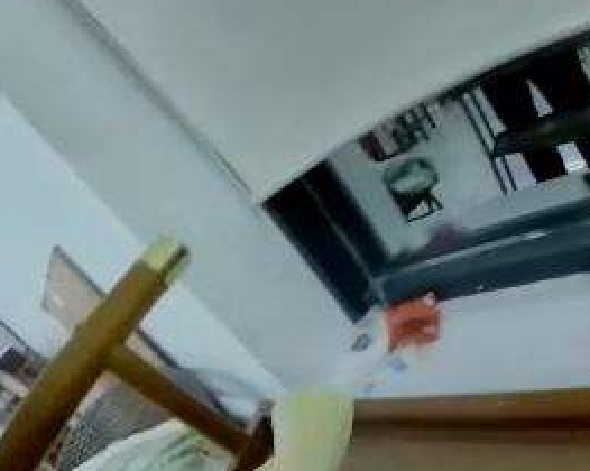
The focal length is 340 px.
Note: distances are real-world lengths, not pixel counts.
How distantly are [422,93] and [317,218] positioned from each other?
0.386 meters

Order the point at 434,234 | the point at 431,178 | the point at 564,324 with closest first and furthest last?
the point at 564,324 < the point at 434,234 < the point at 431,178

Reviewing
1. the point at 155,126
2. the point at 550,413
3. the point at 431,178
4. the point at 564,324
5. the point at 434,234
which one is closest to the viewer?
the point at 550,413

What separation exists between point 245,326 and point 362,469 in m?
0.452

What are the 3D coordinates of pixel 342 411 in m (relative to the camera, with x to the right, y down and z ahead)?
(0.015, 0.055, 0.097)

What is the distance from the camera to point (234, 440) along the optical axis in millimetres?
191

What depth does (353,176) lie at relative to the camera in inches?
37.07

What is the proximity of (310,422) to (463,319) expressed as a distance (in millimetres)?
568

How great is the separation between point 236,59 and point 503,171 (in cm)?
97.1

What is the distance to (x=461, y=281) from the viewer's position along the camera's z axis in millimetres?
625

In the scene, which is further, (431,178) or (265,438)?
(431,178)

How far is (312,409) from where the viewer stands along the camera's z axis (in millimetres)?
97

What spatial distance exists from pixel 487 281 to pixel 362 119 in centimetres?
36.9

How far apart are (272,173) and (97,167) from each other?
0.274m

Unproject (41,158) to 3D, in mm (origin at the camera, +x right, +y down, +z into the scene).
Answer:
(-391, -149, 495)

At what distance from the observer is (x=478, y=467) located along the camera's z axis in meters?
0.100

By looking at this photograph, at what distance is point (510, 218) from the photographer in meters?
0.691

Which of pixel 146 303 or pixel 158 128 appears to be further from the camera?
pixel 158 128

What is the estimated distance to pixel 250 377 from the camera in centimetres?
61.5

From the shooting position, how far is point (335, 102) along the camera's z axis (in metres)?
0.484

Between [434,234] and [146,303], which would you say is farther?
[434,234]

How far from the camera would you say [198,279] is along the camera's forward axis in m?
0.541

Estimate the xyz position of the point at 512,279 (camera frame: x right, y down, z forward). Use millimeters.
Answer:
(391, 55, 560)
